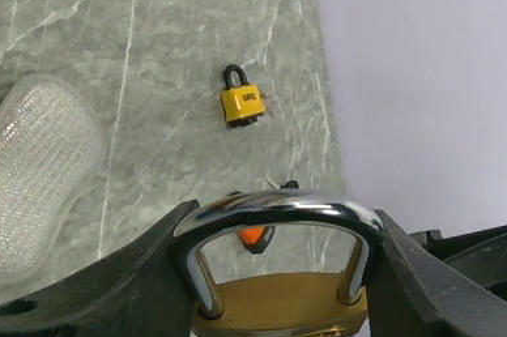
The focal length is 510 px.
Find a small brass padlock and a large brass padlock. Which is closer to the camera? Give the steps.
Small brass padlock: pixel (245, 106), depth ~ 57.2 cm
Large brass padlock: pixel (281, 312), depth ~ 14.8 cm
Depths: 14.8 < 57.2
Answer: large brass padlock
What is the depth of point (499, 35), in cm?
73.7
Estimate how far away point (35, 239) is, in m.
0.358
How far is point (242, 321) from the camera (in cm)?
14.5
